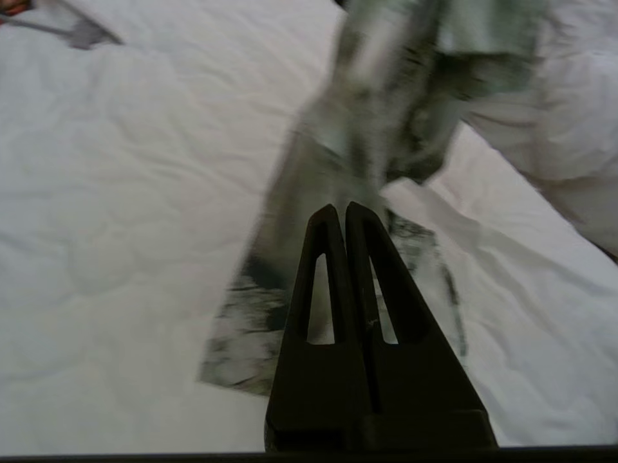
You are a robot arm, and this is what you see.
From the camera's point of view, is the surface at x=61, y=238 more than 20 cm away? Yes
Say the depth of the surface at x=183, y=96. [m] Around 0.632 m
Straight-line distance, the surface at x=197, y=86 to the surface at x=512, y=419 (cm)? Around 61.8 cm
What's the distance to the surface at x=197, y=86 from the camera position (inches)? Around 25.8 in
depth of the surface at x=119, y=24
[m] Around 0.711 m
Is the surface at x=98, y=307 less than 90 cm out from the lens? Yes
